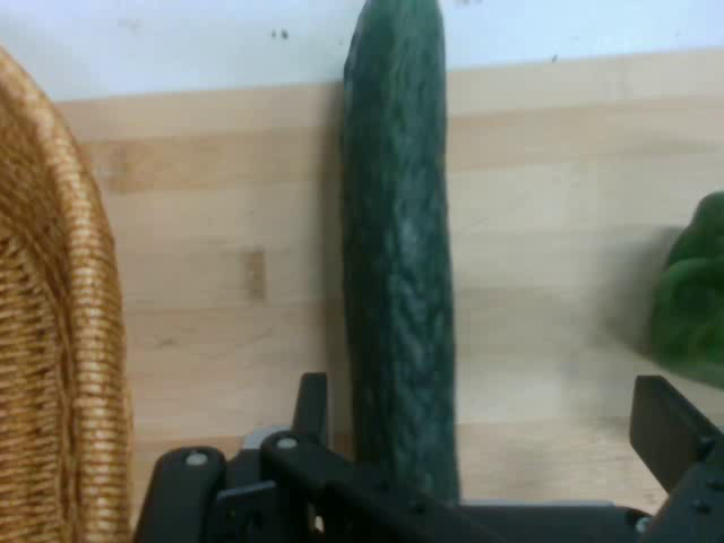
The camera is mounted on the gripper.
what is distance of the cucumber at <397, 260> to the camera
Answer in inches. Somewhere near 8.8 inches.
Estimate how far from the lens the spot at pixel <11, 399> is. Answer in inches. The depth is 9.8 inches.
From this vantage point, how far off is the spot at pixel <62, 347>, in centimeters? Estimated at 25.4 centimeters.
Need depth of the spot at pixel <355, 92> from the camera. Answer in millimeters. It's 245 millimeters away.
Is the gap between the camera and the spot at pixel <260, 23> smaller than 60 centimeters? yep
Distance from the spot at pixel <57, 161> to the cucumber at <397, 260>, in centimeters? About 10.6 centimeters apart.
